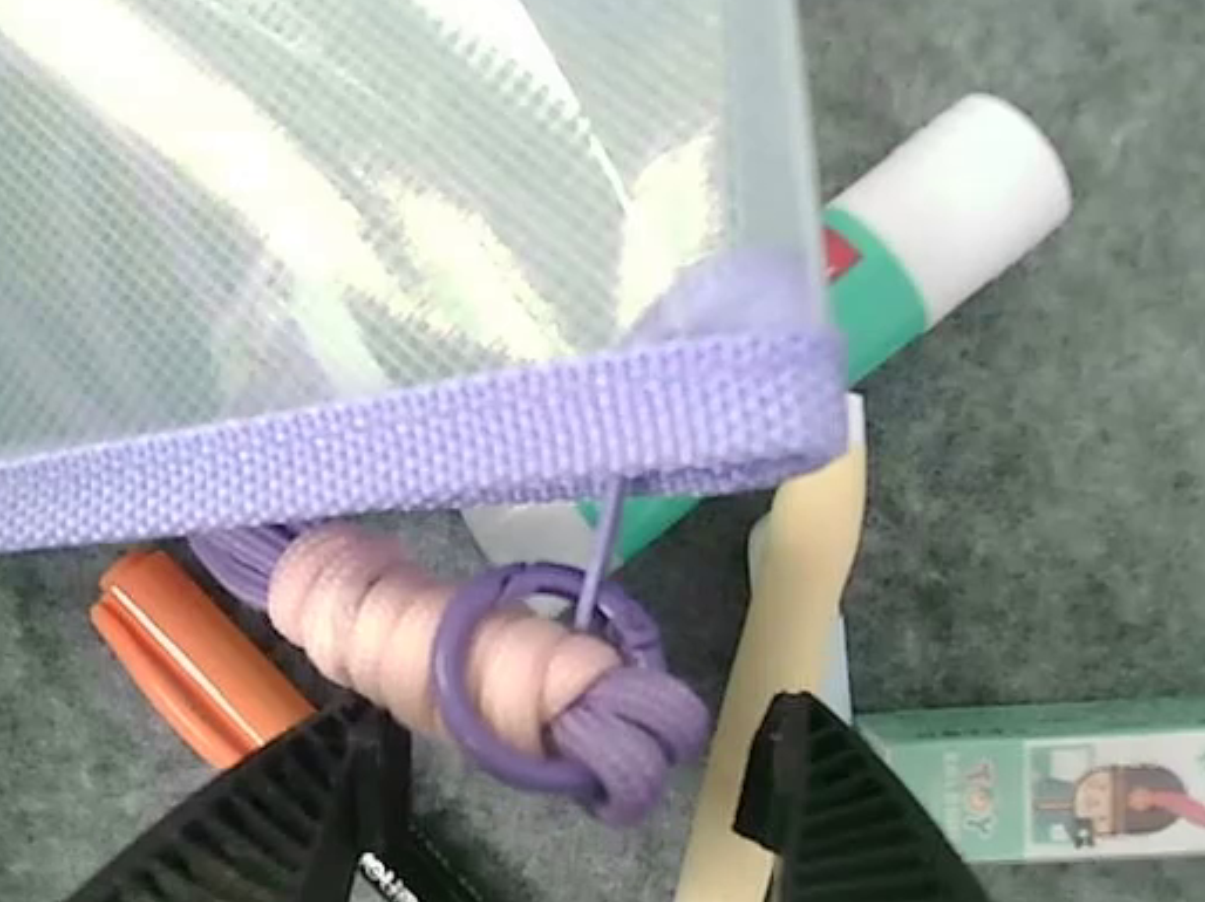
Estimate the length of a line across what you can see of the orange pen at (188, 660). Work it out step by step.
True span ≈ 1.5 cm
Edges: (149, 698), (231, 621)
Apparent span = √((231 - 149)² + (698 - 621)²) = 112 px
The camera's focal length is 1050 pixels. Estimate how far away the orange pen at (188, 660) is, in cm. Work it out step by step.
Distance = focal length × true span / apparent span = 1050 × 1.5 / 112 = 14.1 cm
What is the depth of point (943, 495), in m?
0.142
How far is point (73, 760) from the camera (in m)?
0.155
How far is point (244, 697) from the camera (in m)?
0.142
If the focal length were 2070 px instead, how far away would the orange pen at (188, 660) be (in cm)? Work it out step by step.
Distance = focal length × true span / apparent span = 2070 × 1.5 / 112 = 27.7 cm
